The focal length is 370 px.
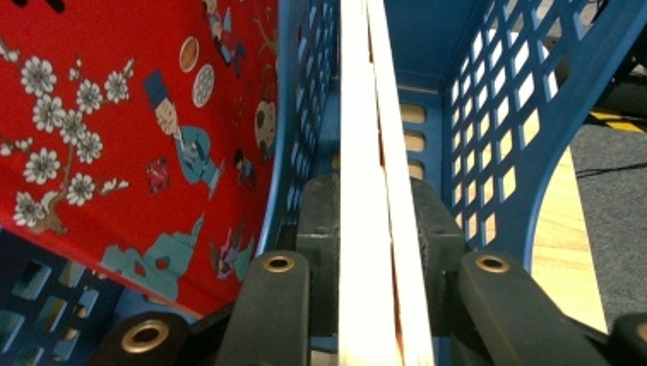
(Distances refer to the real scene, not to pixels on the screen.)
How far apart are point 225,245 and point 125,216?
0.056m

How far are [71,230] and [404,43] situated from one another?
0.718 ft

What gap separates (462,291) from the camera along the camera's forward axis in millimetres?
69

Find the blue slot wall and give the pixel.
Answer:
(302, 105)

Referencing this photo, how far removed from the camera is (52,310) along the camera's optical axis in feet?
0.497

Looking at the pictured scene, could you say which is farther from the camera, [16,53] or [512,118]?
[512,118]

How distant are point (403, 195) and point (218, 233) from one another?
3.36 inches

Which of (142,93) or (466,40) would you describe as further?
(466,40)

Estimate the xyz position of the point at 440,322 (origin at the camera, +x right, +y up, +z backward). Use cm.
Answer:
(2.5, -3.0, -8.0)

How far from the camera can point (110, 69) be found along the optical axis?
0.088m

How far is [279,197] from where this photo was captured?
0.345 feet

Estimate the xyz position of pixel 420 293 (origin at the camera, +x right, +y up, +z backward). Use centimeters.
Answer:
(1.8, -2.0, -6.8)

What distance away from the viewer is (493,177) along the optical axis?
149mm

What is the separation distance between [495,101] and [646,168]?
112.0cm

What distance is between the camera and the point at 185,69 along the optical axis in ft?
0.380

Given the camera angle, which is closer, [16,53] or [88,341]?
[16,53]

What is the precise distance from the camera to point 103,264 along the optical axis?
3.62 inches

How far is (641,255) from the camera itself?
0.844 m
